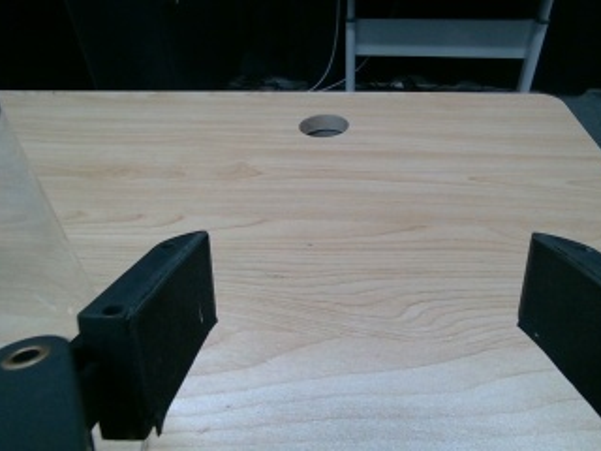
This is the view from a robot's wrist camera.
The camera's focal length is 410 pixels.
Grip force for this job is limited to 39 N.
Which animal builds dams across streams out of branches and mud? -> the beaver
So which is further, the spot at column 184, row 292 or the spot at column 77, row 128? -> the spot at column 77, row 128
Any idea how far the spot at column 515, row 376 is from the worktop @ column 385, row 205, in cm? -> 14.8 cm
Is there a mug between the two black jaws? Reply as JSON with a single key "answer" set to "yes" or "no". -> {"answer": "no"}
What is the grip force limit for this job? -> 39 N
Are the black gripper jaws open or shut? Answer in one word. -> open
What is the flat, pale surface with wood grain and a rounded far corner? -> a table top
What's the depth of the worktop @ column 385, row 205 in this frame, in cm? -> 30.4 cm
